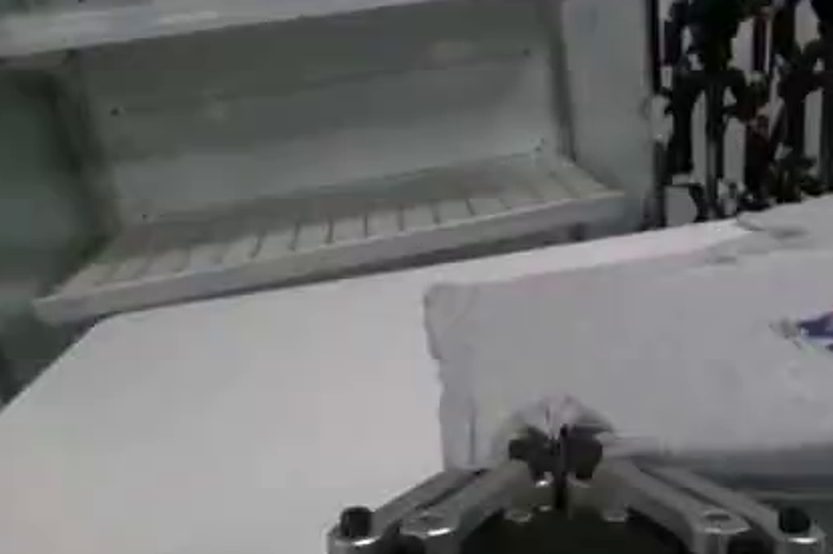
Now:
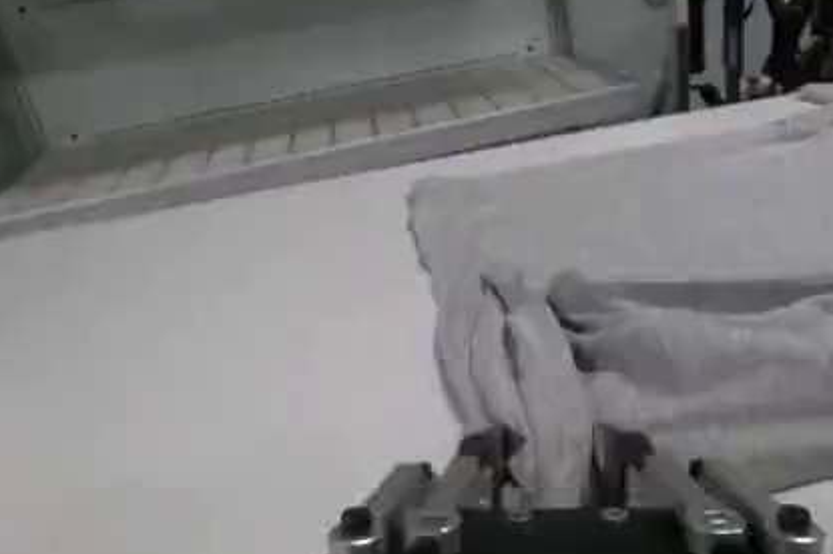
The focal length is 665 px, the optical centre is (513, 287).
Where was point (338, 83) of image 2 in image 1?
[371, 176]
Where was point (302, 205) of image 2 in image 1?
[343, 300]
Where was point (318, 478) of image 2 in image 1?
[354, 498]
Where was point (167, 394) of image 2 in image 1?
[253, 441]
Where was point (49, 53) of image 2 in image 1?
[132, 147]
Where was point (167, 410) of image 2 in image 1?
[254, 451]
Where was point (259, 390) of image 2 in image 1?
[315, 440]
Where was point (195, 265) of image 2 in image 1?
[264, 346]
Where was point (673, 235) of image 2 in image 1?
[609, 341]
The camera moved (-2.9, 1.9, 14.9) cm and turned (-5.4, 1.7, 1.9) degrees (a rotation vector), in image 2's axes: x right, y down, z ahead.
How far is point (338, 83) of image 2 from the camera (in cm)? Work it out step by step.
Same point in image 1: (371, 176)
Lens distortion: small
Corrected for the turn = (371, 176) rotated by (5.4, -1.7, -1.9) degrees = (342, 115)
Shift in y = 115 − 83 = 32 px
Pixels from centre = 115 − 287 = -172 px
Depth = (focal length × move down − pixels from centre × move ahead) ÷ shift = (665 × 1.9 − (-172) × 14.9) ÷ 32 = (1263.5 − (-2562.8)) ÷ 32 = 3826.3 ÷ 32 = 119.6 cm
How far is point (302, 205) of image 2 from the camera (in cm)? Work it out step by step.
Same point in image 1: (343, 300)
Lens distortion: small
Corrected for the turn = (343, 300) rotated by (5.4, -1.7, -1.9) degrees = (321, 243)
Shift in y = 243 − 205 = 38 px
Pixels from centre = 243 − 287 = -44 px
Depth = (focal length × move down − pixels from centre × move ahead) ÷ shift = (665 × 1.9 − (-44) × 14.9) ÷ 38 = (1263.5 − (-655.6)) ÷ 38 = 1919.1 ÷ 38 = 50.5 cm
